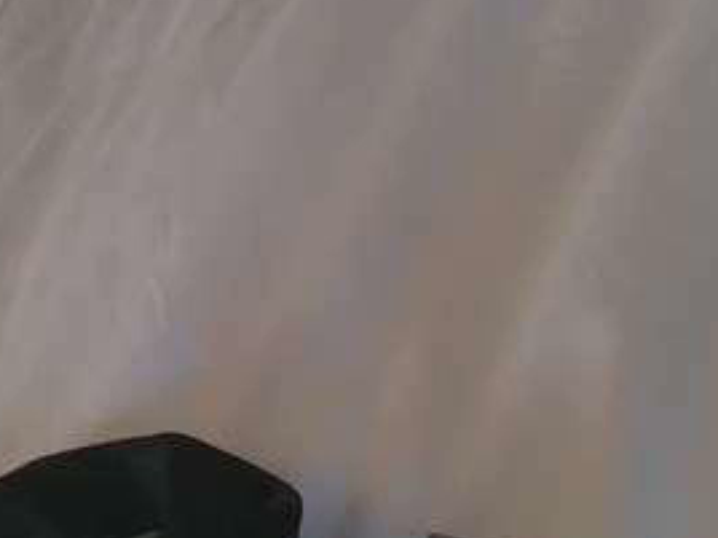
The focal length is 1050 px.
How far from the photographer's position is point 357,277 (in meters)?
0.310

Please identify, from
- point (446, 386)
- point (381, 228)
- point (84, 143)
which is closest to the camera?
point (446, 386)

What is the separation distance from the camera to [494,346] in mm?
262

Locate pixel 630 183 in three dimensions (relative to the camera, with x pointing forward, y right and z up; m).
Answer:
(0.278, 0.069, 0.021)

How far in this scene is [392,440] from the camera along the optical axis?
257 millimetres

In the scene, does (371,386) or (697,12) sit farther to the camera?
(697,12)

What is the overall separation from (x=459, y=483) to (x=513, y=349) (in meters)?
0.038

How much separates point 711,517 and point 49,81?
20.14 inches

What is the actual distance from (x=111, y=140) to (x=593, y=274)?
0.287 meters

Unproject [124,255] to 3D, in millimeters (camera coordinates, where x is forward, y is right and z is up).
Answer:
(389, -88, 5)

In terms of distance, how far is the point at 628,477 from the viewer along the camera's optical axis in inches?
8.49

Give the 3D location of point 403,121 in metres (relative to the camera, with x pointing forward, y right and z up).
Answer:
(0.357, 0.014, 0.049)

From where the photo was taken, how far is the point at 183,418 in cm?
30.2

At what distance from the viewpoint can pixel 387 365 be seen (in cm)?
27.7

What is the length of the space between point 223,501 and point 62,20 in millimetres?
517

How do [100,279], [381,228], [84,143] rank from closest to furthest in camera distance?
[381,228]
[100,279]
[84,143]

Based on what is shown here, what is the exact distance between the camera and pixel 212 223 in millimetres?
369

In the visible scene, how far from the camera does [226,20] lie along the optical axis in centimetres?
50.6

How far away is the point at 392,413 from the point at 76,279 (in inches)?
7.14

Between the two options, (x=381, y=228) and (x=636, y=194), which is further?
(x=381, y=228)

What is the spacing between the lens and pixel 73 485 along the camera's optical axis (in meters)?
0.289

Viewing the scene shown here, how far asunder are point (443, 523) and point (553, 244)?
0.083 metres

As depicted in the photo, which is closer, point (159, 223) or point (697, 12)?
point (697, 12)
